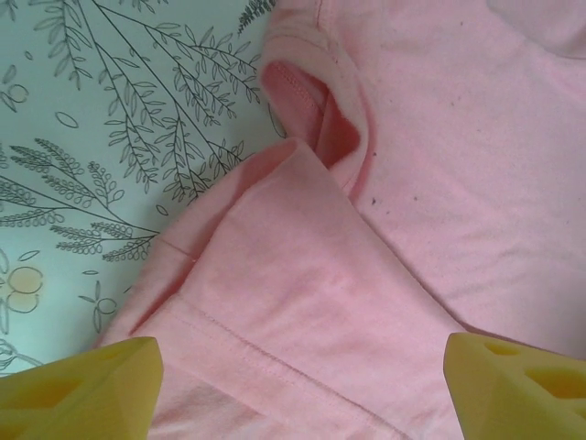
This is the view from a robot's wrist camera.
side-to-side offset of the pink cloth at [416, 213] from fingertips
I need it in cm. 6.4 cm to the right or so.
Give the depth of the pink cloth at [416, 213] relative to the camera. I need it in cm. The depth is 19.7 cm.
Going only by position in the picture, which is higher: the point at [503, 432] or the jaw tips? In the picture, the jaw tips appear higher than the point at [503, 432].
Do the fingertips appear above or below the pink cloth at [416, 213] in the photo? In the photo, the fingertips are below the pink cloth at [416, 213].
